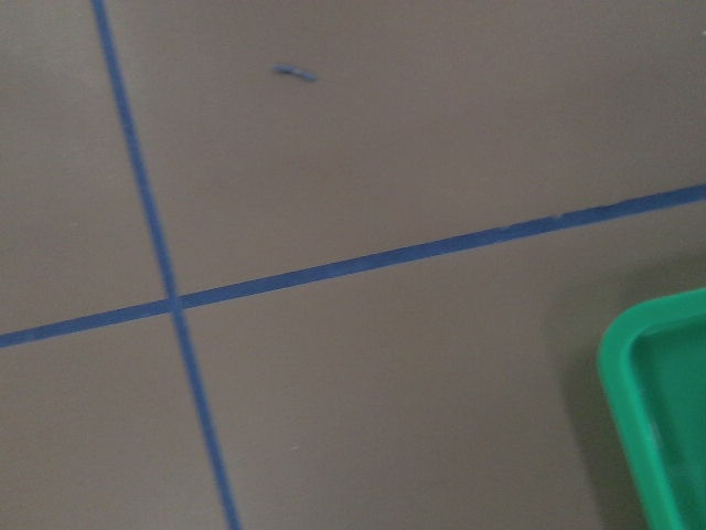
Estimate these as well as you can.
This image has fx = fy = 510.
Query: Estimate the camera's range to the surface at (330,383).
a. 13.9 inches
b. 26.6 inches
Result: a
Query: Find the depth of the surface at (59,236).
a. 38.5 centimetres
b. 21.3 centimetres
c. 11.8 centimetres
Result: a
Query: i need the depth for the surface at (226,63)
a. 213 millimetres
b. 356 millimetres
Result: b
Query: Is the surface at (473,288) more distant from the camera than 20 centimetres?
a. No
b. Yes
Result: b
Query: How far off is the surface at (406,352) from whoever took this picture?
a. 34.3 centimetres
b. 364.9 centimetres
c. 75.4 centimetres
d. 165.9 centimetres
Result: a
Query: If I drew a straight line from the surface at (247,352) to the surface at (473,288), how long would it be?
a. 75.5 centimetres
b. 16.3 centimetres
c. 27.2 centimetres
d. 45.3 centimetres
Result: b
